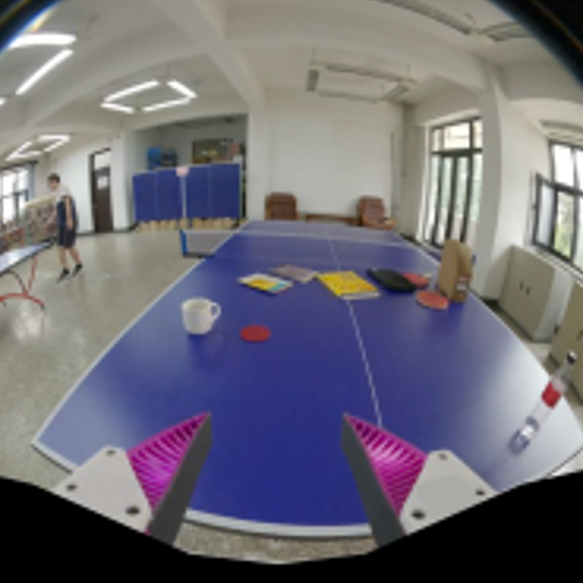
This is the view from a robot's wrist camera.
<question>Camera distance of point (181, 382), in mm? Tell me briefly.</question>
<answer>Relative to the camera, point (181, 382) sits at a depth of 598mm.</answer>
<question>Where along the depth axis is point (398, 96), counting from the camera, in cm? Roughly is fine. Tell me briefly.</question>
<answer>The z-distance from the camera to point (398, 96) is 382cm.</answer>
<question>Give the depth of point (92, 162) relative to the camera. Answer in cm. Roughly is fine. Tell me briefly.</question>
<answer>The camera sees point (92, 162) at a depth of 582cm.</answer>
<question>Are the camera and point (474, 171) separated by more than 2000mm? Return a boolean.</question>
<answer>True</answer>
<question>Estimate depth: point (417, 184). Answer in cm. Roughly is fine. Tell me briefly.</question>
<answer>From the lens, point (417, 184) is about 579cm away.</answer>
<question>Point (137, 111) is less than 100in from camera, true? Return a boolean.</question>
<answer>False</answer>
